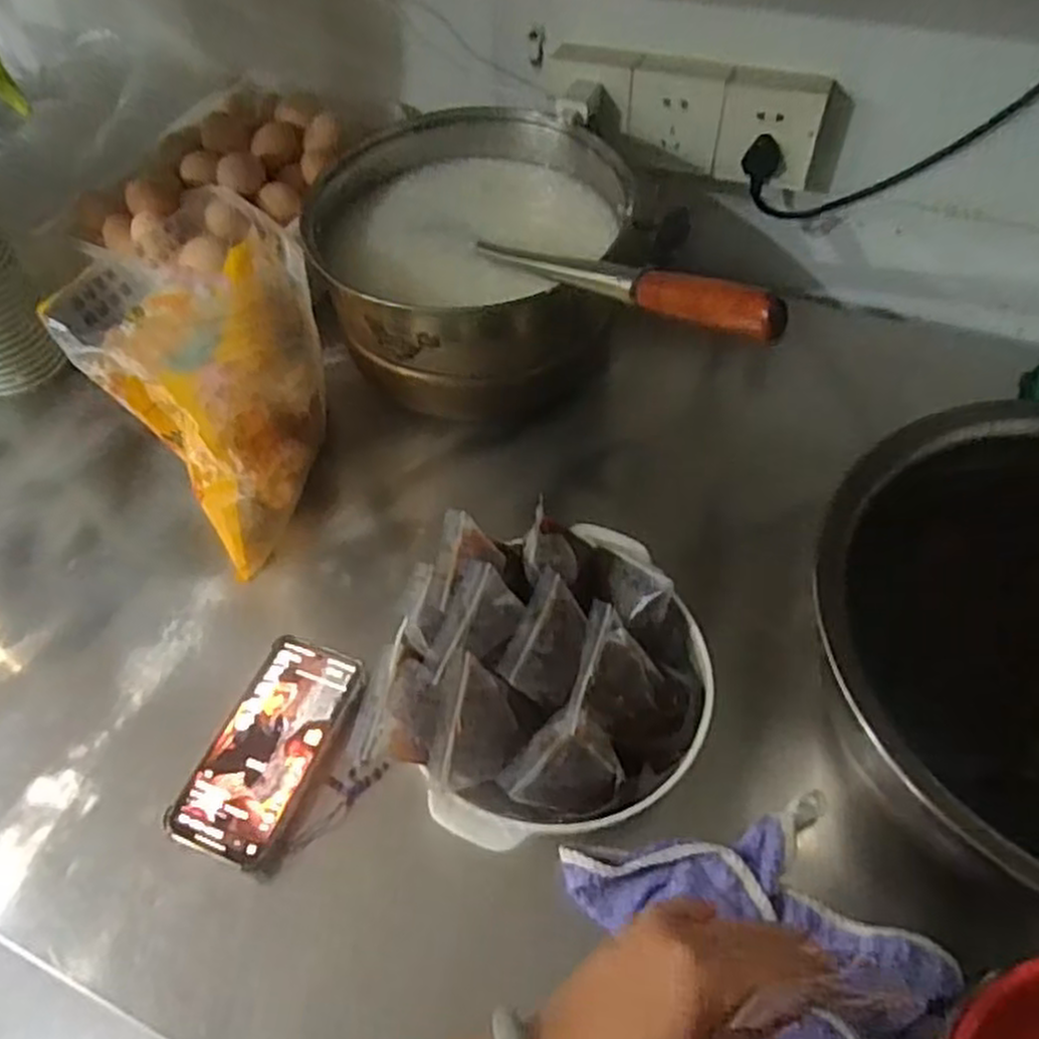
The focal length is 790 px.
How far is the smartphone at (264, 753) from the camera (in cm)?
56.7
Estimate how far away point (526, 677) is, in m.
0.513
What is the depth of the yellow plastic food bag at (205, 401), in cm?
65.9
